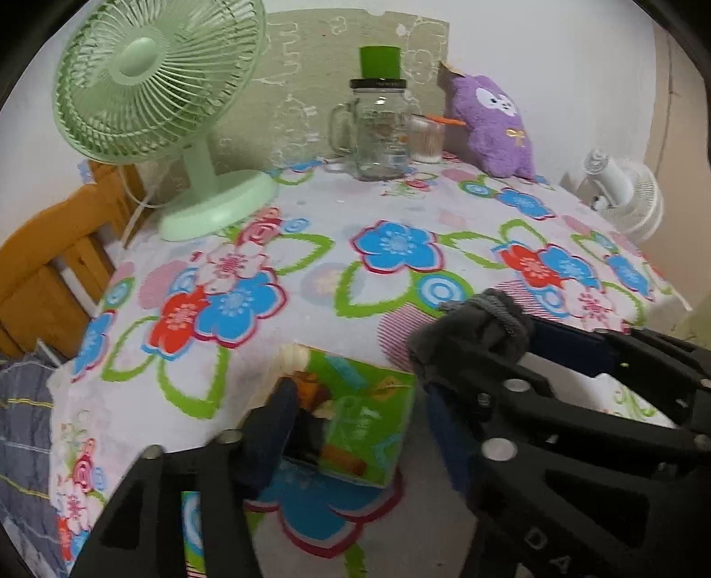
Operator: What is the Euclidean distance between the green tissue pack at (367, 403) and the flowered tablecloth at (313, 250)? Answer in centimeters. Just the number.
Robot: 16.1
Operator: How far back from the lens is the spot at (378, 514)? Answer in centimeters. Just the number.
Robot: 9.2
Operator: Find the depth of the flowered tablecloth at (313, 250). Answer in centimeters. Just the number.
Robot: 23.8
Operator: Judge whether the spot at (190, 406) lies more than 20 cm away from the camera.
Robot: Nope.
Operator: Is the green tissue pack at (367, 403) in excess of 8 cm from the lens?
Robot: Yep.
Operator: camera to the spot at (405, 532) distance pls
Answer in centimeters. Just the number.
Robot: 8.5
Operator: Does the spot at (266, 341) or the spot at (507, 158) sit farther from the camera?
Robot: spot at (507, 158)
